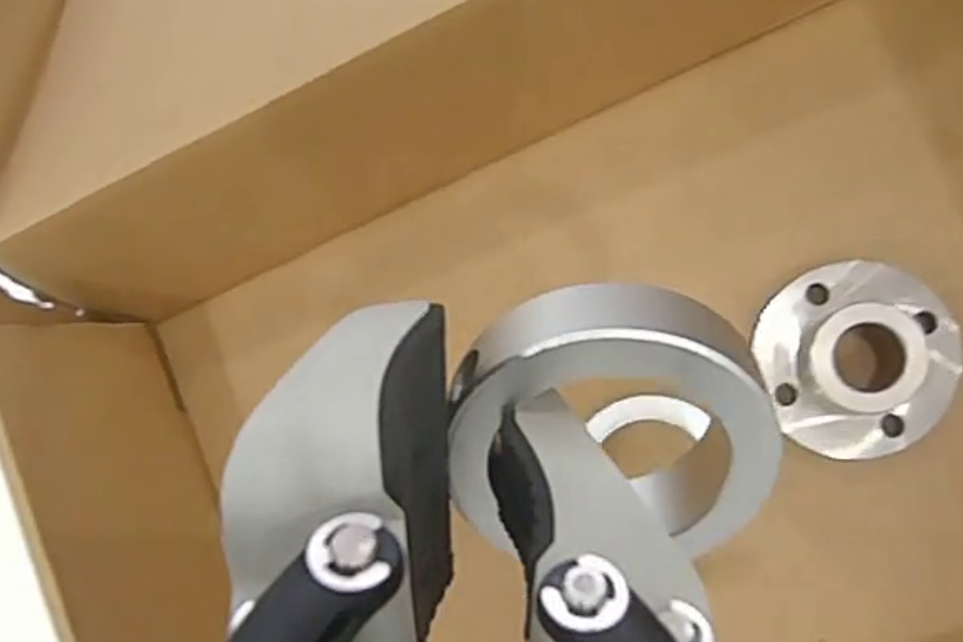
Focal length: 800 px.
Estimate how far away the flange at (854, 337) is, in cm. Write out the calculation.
Actual span ~ 5.6 cm
Endpoints: (827, 264), (897, 453)
Span in pixels = sqrt((897 - 827)**2 + (453 - 264)**2) = 202 px
Distance = focal length * actual span / span in pixels = 800 * 5.6 / 202 = 22.2 cm
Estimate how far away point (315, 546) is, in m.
0.079
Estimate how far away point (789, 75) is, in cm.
23.4
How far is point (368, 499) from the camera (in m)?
0.083
